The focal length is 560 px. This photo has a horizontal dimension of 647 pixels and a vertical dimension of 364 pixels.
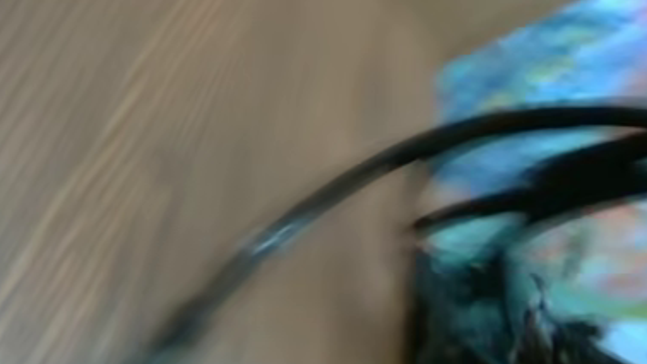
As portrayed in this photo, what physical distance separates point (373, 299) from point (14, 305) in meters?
0.350

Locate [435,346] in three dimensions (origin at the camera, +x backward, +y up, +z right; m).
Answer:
(-0.549, -0.153, 0.103)

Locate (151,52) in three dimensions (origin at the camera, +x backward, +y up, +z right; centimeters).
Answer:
(-42.9, 10.4, -13.8)

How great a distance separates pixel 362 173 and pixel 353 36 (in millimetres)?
208

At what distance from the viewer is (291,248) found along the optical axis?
1.602 ft

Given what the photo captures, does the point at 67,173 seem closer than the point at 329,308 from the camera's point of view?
Yes

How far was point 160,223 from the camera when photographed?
1.260 ft

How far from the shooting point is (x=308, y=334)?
46.9cm

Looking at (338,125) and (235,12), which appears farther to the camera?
(338,125)

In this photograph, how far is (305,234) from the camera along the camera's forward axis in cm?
51.0

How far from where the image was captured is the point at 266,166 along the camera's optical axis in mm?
497

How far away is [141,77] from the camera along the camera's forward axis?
16.22 inches

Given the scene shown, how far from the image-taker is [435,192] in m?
0.753

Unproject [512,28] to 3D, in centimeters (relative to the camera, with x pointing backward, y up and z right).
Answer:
(-89.3, 24.1, 29.1)

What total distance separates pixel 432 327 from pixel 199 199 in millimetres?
282

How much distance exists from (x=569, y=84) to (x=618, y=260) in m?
0.503

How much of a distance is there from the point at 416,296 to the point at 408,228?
8.2cm

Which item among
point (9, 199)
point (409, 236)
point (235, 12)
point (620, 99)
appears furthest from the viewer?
point (620, 99)

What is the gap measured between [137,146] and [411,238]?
0.369m

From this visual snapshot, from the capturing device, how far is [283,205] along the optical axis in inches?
19.58

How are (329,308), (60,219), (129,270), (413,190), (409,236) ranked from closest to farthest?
(60,219), (129,270), (329,308), (409,236), (413,190)

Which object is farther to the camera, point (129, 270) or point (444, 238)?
point (444, 238)

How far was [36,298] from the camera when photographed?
298mm
